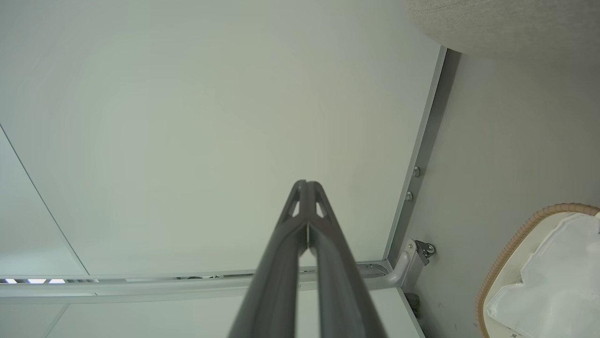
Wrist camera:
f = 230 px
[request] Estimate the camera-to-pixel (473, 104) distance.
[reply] 22.5 inches
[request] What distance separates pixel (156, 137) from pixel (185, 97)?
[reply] 5.6 inches
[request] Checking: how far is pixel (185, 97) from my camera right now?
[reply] 23.1 inches
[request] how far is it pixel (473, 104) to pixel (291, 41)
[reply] 19.1 inches
